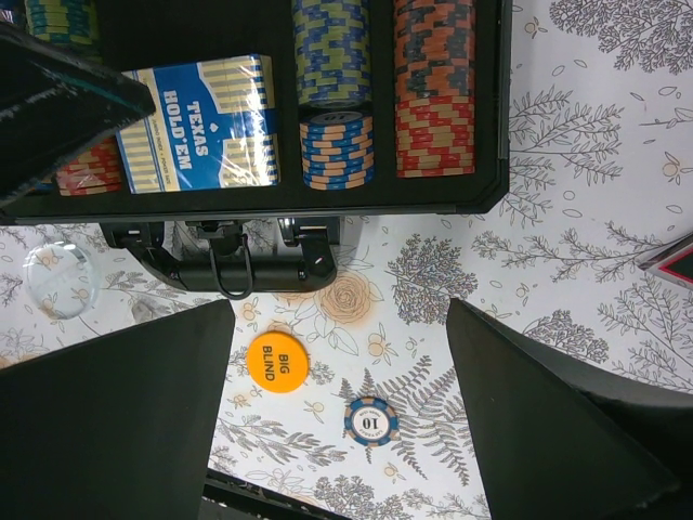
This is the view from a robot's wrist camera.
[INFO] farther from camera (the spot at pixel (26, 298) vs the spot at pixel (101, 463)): The spot at pixel (26, 298)
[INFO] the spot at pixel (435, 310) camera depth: 0.289m
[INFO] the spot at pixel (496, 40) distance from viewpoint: 0.203m
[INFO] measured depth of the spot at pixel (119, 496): 0.077m
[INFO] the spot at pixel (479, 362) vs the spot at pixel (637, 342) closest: The spot at pixel (479, 362)
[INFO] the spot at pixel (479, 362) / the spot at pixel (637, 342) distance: 0.215m
